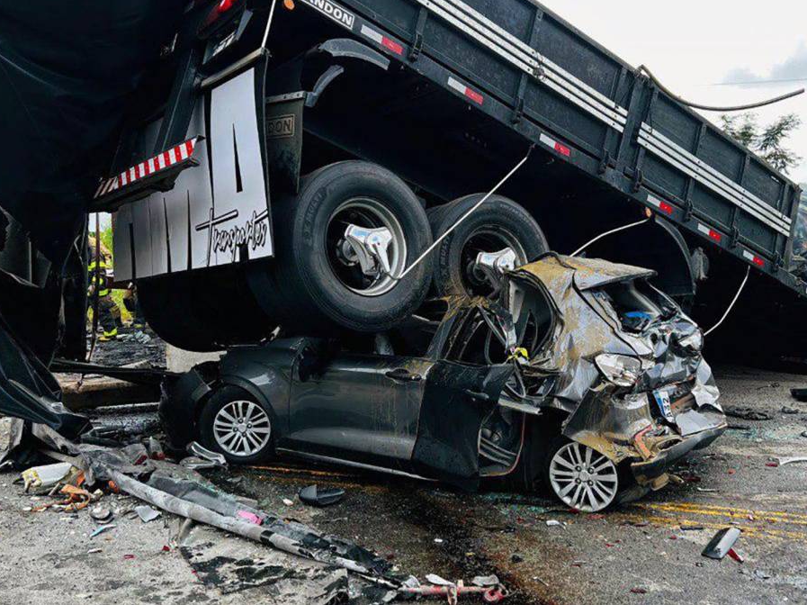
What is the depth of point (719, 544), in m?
3.75
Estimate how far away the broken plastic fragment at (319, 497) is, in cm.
460.2
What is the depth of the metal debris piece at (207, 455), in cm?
543.8
